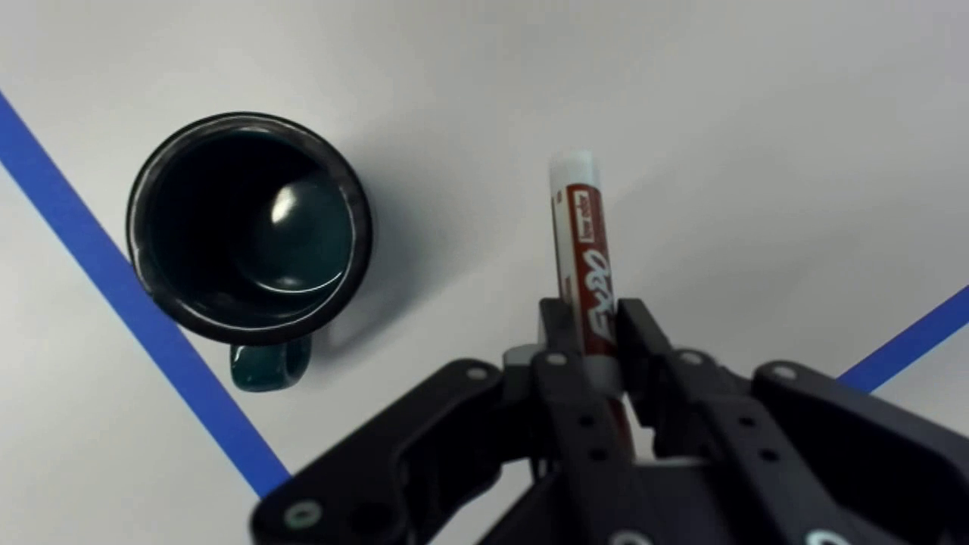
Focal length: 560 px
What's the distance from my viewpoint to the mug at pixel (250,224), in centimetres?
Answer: 32.0 centimetres
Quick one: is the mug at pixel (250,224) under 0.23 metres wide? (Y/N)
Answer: Y
